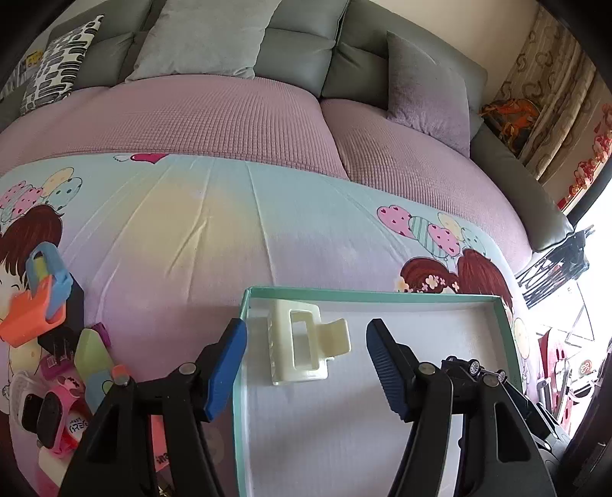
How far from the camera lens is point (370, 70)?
1.912ft

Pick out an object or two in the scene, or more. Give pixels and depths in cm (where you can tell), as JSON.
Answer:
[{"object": "teal-rimmed white tray", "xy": [363, 294], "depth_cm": 16.8}, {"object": "pink watch", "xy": [65, 413]}]

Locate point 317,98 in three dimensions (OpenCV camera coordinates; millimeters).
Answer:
(46, -588, 688)

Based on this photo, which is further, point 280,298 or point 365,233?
point 365,233

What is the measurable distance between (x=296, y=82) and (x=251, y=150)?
0.539 metres

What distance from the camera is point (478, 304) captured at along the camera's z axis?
0.723 ft

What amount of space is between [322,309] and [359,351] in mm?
45

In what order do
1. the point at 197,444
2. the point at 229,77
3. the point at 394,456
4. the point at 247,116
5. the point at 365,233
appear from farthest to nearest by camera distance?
the point at 229,77 > the point at 247,116 > the point at 365,233 > the point at 394,456 > the point at 197,444

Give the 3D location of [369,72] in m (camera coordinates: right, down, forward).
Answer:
(0.221, -0.655, 0.588)

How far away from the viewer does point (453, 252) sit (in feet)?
0.915

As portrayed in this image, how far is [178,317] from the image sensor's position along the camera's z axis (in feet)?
0.487

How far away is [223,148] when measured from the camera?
0.291 m

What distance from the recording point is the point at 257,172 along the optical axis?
0.852 ft

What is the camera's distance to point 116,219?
16.8cm

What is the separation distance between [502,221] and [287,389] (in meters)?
0.700

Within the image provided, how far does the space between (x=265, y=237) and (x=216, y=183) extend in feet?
0.292

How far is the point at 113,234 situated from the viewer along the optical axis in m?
0.160

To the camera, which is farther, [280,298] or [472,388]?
[280,298]
